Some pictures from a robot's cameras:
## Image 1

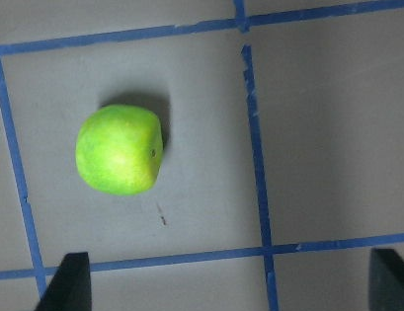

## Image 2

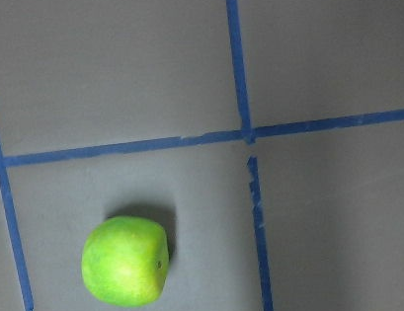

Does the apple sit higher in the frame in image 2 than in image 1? no
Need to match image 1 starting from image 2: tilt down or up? down
